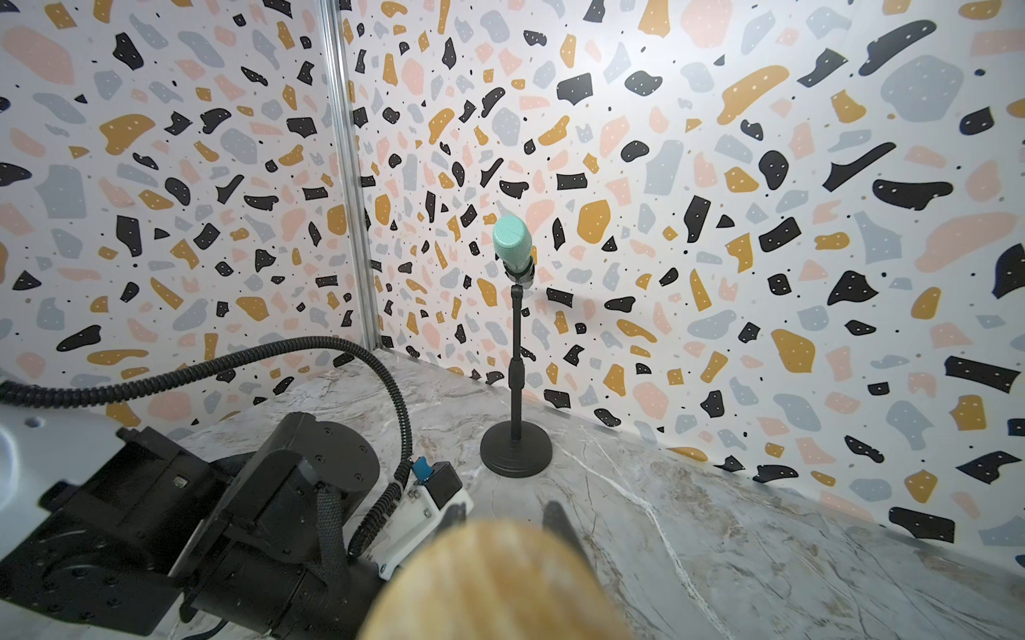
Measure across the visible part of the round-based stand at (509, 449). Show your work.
Physical size: about 11.1 cm
Edges: (480, 449), (551, 449)
Size in pixels = 551 - 480 = 71 px
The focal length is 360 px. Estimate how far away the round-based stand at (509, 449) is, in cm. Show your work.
Depth = focal length * physical size / size in pixels = 360 * 11.1 / 71 = 56.3 cm
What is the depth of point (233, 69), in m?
0.645
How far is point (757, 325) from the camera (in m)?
0.499
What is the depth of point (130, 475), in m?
0.204
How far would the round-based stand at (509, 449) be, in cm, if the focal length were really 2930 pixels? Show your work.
Depth = focal length * physical size / size in pixels = 2930 * 11.1 / 71 = 458.1 cm
